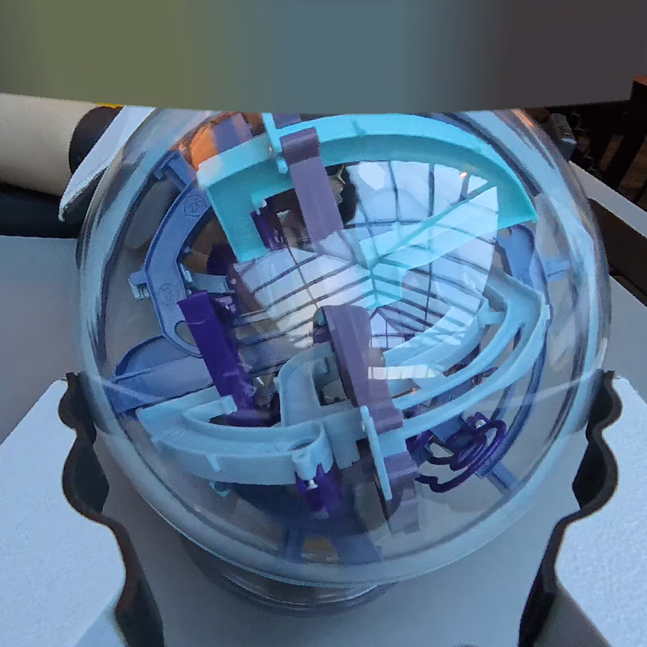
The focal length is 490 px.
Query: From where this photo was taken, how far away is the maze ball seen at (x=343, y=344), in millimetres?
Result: 98
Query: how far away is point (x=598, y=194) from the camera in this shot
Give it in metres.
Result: 0.640
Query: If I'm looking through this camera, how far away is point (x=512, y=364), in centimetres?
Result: 10.5
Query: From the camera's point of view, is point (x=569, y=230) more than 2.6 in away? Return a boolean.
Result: True
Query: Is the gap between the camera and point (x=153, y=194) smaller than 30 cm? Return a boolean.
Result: True
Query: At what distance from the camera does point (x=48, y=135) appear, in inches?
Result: 13.2
